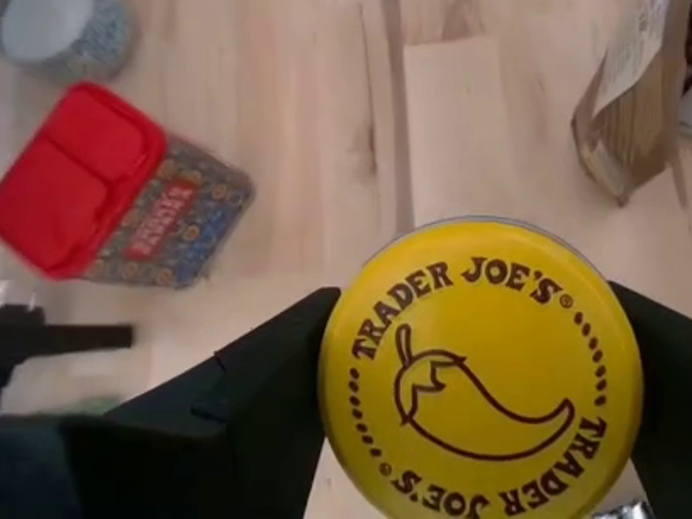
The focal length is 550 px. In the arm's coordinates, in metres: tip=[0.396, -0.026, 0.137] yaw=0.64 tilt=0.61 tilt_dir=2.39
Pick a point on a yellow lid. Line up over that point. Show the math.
Yellow lid: pixel (479, 367)
Going straight down, the gripper lands at: (470, 315)
Gap right in the picture: about 0.002 m
Gap up in the picture: about -0.010 m
Picture right, in the arm's axes = (cos(yaw), sin(yaw)) = (cos(0.64), sin(0.64)) = (0.802, 0.597)
Picture up, in the arm's axes = (-sin(yaw), cos(yaw)) = (-0.597, 0.802)
Move = gap right * picture right + gap up * picture up = 0.002 * (0.802, 0.597) + (-0.010) * (-0.597, 0.802) = (0.008, -0.007) m
Goal = tip + move = (0.396, -0.026) + (0.008, -0.007) = (0.404, -0.033) m
Length of the move = sqrt(0.008^2 + (-0.007)^2) = 0.011 m
Lined up before the move (within 0.02 m)? 0.011 < 0.02, so yes
